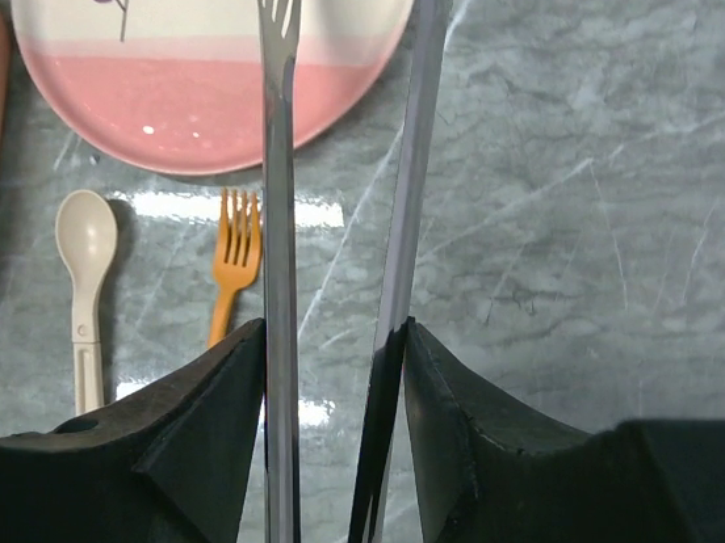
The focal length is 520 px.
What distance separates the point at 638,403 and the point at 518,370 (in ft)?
0.176

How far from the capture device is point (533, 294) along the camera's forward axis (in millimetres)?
236

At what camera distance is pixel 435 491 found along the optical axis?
91mm

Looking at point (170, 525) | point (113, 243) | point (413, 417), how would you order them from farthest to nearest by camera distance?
point (113, 243) → point (413, 417) → point (170, 525)

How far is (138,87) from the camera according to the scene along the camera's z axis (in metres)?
0.256

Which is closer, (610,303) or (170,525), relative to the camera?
(170,525)

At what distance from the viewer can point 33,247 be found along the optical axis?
0.270m

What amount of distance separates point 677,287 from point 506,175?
3.53 inches

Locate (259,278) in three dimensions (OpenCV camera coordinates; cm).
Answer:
(-5.1, 0.4, 25.3)

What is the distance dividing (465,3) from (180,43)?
0.462 feet

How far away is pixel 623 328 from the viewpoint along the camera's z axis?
231 mm

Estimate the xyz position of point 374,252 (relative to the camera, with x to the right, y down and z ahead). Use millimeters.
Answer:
(6, -9, 246)

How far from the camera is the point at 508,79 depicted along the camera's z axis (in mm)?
241

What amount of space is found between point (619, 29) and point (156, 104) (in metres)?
0.222

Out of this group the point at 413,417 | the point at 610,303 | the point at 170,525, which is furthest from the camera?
the point at 610,303

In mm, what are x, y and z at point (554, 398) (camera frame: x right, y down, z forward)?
(87, 57, 234)

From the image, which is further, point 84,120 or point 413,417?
point 84,120

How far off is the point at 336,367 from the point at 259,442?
52 millimetres

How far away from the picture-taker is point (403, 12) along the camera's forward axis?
0.232m

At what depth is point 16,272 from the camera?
27.0 centimetres

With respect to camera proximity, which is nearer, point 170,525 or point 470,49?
point 170,525

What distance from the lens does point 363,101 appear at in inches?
9.82

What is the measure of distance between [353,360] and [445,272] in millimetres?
60
